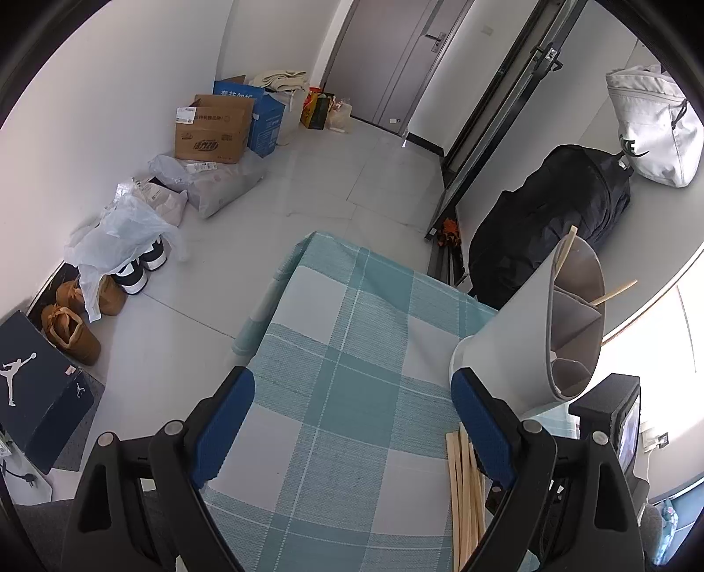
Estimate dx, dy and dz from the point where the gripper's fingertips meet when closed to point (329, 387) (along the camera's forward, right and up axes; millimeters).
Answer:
(80, -17, -35)

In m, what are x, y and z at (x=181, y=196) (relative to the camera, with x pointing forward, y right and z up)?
(0.770, -0.597, 0.370)

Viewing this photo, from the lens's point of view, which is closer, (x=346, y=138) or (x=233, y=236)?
(x=233, y=236)

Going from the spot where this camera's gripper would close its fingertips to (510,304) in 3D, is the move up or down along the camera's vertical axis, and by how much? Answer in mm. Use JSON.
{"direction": "up", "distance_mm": 32}

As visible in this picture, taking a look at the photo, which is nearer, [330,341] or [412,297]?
[330,341]

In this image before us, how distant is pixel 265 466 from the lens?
157mm

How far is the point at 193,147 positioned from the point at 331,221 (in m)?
0.613

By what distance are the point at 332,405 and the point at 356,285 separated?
0.426ft

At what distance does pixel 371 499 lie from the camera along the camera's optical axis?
166mm

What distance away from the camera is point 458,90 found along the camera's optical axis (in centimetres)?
159.6

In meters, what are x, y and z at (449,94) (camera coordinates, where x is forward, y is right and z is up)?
(1.651, 0.808, 1.705)

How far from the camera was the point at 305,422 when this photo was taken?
0.614 ft

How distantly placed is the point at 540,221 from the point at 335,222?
29.65 inches

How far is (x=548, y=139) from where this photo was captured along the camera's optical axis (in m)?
0.638

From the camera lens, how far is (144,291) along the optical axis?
0.590 m

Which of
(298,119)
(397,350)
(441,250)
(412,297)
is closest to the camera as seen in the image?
(397,350)

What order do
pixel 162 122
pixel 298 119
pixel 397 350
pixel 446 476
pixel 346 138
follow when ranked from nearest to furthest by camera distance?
1. pixel 446 476
2. pixel 397 350
3. pixel 162 122
4. pixel 298 119
5. pixel 346 138

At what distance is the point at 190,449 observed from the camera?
0.194 feet

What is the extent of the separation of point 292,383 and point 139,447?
14.8 cm

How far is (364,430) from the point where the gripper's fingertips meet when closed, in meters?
0.098

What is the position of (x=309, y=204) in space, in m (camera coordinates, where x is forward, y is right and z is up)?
(1.034, -0.165, 0.387)

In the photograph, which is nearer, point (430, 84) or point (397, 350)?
point (397, 350)

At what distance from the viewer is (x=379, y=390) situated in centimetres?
22.5

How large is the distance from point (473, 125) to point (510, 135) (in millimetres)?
926

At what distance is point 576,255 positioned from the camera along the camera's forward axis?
0.572ft

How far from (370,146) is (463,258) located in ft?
3.672

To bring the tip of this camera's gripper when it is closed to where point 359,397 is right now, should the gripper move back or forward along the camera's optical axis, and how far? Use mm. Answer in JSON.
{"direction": "forward", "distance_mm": 84}
